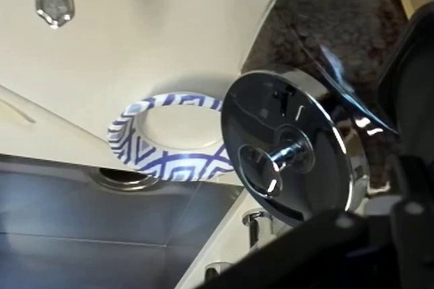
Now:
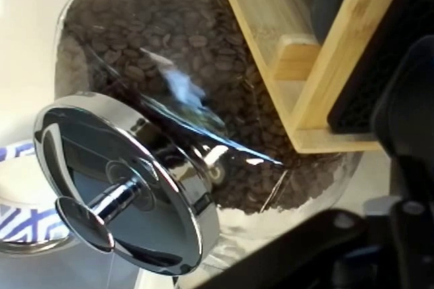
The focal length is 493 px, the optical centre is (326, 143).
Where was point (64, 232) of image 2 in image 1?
[186, 176]
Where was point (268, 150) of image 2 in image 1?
hidden
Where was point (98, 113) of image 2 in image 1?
[300, 86]
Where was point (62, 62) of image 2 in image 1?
[265, 37]
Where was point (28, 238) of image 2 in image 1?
[157, 174]
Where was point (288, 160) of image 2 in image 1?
hidden
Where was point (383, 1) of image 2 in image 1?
out of view
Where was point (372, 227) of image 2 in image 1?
on the gripper
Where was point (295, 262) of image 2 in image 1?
on the gripper
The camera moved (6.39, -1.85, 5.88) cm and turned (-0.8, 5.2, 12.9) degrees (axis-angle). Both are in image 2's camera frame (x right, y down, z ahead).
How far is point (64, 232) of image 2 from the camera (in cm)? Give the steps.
Match in image 1: (186, 176)
Lens distortion: small
With the camera's turn undone = (186, 176) rotated by (0.8, -5.2, -12.9) degrees = (147, 206)
Parallax in x = 147 - 64 = 83 px
Pixels from centre = 147 - 326 = -179 px
Depth = (focal length * move right - pixels from centre * move ahead) / parallax = (493 * 6.39 - (-179) * 5.88) / 83 = (3150.27 - (-1052.52)) / 83 = 4202.79 / 83 = 50.6 cm
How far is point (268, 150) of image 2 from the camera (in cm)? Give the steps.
Match in image 1: hidden, so can't triangulate
Depth by eye: about 28.2 cm
